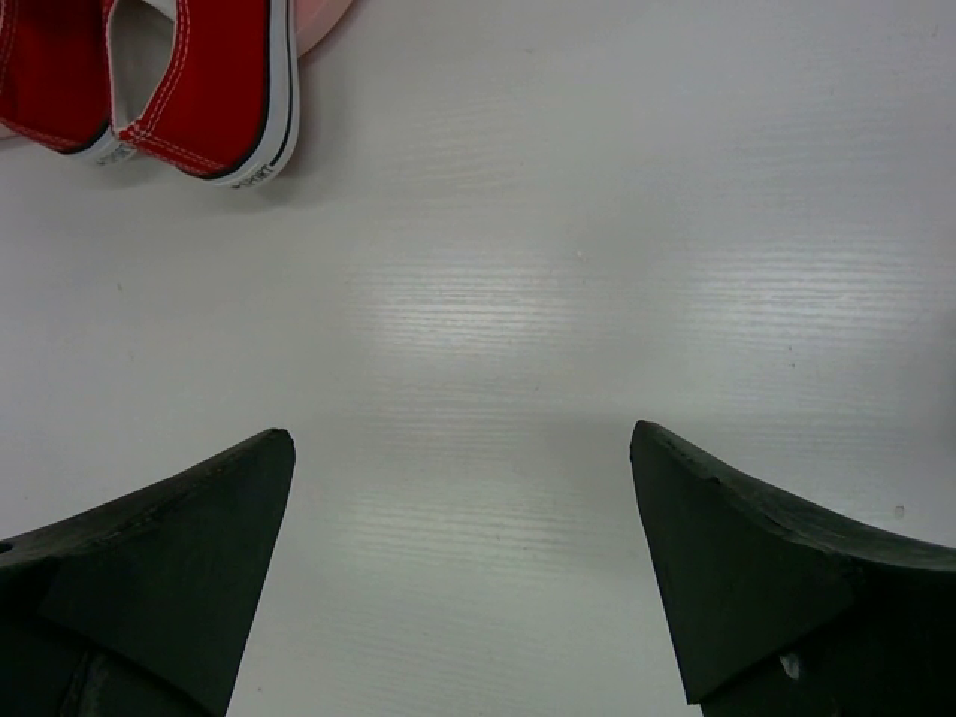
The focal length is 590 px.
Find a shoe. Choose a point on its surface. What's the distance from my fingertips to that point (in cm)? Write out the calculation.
Where the fingertips would meet: at (460, 439), depth ≈ 14.9 cm
Shoe: at (203, 70), depth ≈ 24.2 cm
Ahead = object depth - fingertip depth = 24.2 - 14.9 = 9.3 cm
Right of the fingertips ≈ -11.0 cm
Down from the fingertips ≈ -14.0 cm
Distance = √(ahead² + right² + down²) = √(9.3² + (-11.0)² + (-14.0)²) = 20.1 cm
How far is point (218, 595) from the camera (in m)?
0.107
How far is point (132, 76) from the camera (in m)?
0.244
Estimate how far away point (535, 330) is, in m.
0.291
